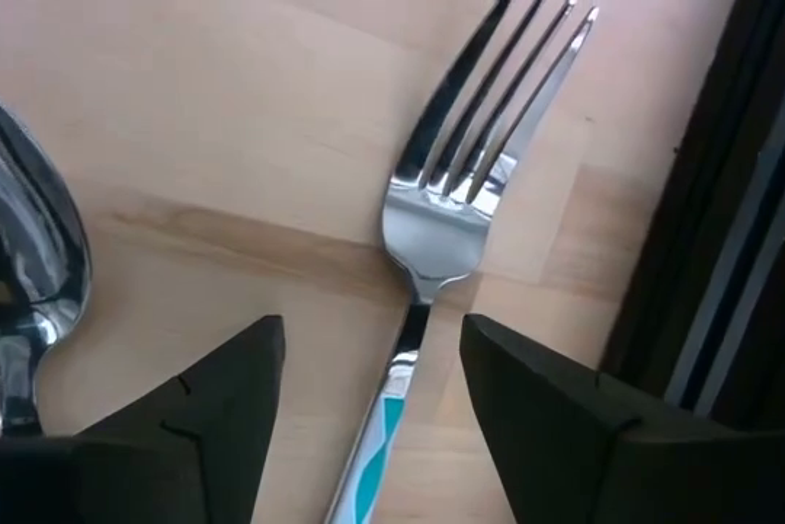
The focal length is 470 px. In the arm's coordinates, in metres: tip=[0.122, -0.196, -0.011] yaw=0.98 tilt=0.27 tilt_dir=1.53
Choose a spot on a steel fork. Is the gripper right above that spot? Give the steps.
Steel fork: pixel (444, 239)
Where the gripper would land: (383, 342)
Gap right in the image ~ 0.013 m
Gap up in the image ~ 0.024 m
Image right, in the arm's axes = (cos(yaw), sin(yaw)) = (cos(0.98), sin(0.98)) = (0.557, 0.830)
Image up, in the arm's axes = (-sin(yaw), cos(yaw)) = (-0.830, 0.557)
Move = gap right * image right + gap up * image up = 0.013 * (0.557, 0.830) + 0.024 * (-0.830, 0.557) = (-0.013, 0.024) m
Goal = tip + move = (0.122, -0.196) + (-0.013, 0.024) = (0.109, -0.172) m
Distance to move = sqrt((-0.013)**2 + 0.024**2) = 0.027 m
Lined up (within 0.02 m)? 0.027 >= 0.02, so no
